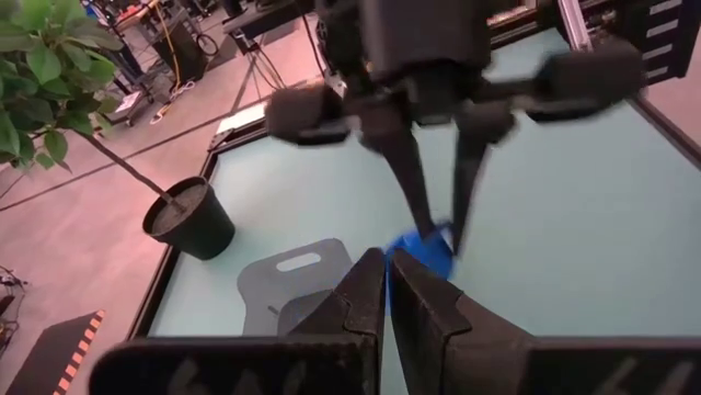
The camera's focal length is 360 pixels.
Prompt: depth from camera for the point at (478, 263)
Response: 15.5 inches.

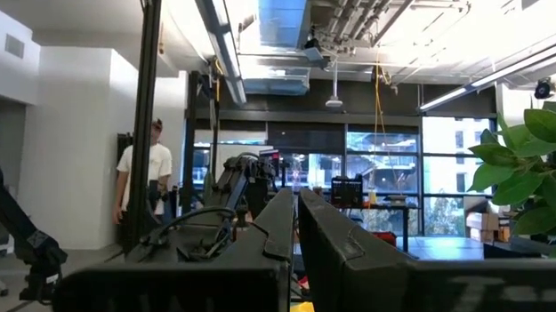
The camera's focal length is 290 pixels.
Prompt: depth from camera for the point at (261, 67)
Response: 176.8 inches.

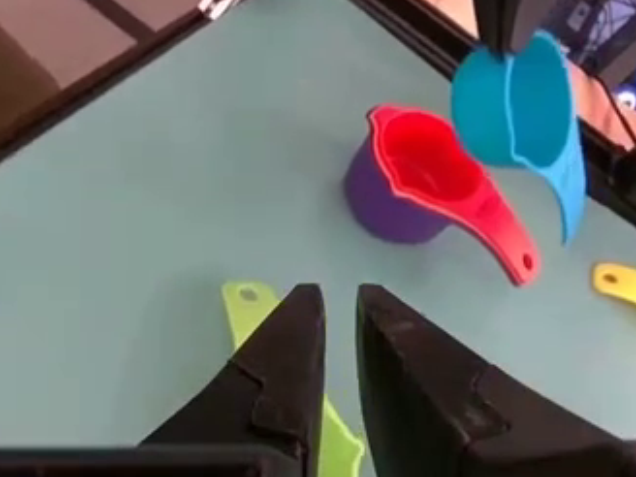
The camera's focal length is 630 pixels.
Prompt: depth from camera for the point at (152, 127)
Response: 16.4 inches.

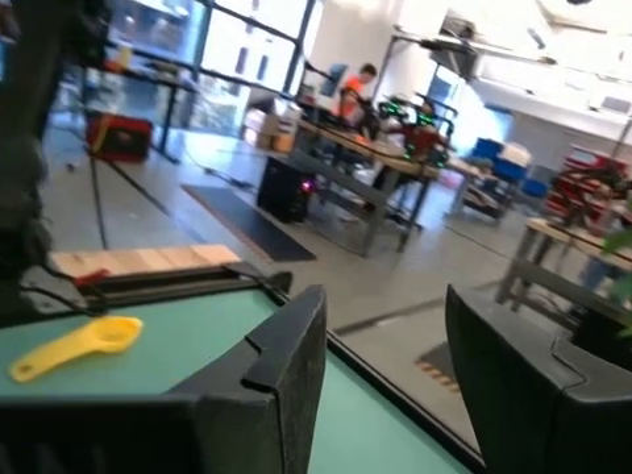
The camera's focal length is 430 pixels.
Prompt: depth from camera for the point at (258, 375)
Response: 2.5 inches.

